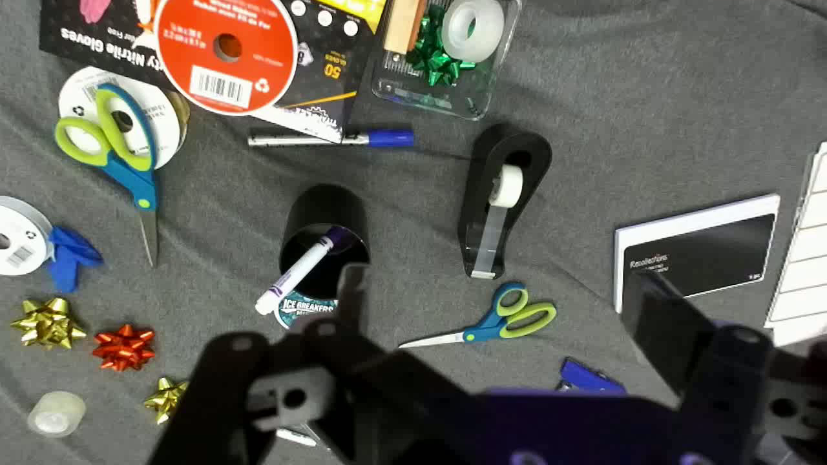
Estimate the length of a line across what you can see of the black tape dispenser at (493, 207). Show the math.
True size ≈ 16.0 cm
Endpoints: (470, 276), (520, 130)
Size in pixels = √((520 − 470)² + (276 − 130)²) = 154 px
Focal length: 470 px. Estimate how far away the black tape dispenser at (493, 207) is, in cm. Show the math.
Depth = focal length × true size / size in pixels = 470 × 16.0 / 154 = 48.8 cm
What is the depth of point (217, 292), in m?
0.551
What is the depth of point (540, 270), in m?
0.592
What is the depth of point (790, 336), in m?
0.699
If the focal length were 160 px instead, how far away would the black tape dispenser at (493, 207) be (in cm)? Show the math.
Depth = focal length × true size / size in pixels = 160 × 16.0 / 154 = 16.6 cm
